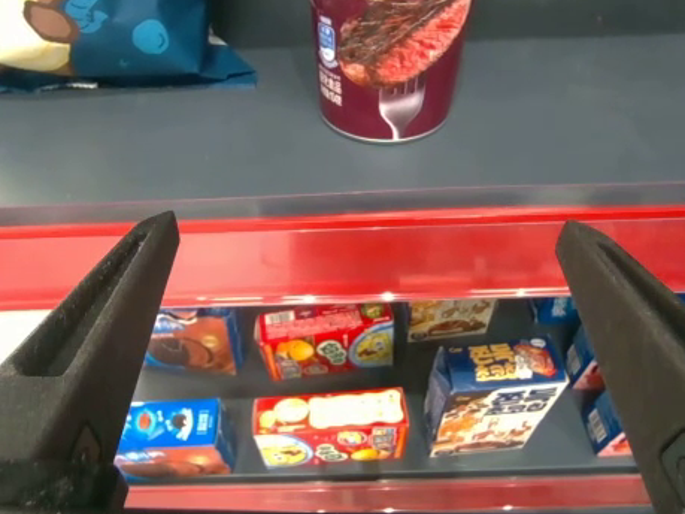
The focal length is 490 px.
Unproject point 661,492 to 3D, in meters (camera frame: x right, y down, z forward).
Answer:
(0.055, 0.041, 0.084)

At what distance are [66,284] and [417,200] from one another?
155 millimetres

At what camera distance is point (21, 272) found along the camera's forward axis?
20.4 cm

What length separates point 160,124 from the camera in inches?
9.20

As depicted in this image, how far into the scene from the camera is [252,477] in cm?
48.5

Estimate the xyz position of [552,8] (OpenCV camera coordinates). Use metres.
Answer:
(0.123, -0.145, 0.288)

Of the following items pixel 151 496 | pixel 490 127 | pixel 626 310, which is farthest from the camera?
pixel 151 496

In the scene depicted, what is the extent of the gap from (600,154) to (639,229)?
0.04 metres

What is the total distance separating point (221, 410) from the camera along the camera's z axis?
0.47 meters

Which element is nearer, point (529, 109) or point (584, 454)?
point (529, 109)

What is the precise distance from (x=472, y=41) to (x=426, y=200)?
0.14 meters

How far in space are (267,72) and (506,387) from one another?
0.30 m

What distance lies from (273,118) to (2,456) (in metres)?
0.20

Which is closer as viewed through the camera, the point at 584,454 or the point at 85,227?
the point at 85,227

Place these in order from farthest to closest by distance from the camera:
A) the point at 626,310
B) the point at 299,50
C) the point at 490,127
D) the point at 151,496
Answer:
the point at 151,496, the point at 299,50, the point at 490,127, the point at 626,310

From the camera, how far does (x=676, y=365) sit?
8.1 centimetres

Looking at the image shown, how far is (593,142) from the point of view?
0.23 meters

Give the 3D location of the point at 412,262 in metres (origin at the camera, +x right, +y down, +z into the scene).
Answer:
(0.030, 0.002, 0.210)

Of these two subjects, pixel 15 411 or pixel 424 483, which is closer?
pixel 15 411

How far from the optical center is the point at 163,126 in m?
0.23

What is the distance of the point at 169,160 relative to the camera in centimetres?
21.7

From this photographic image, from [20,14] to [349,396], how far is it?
0.38 metres

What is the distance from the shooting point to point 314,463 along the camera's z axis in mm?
488
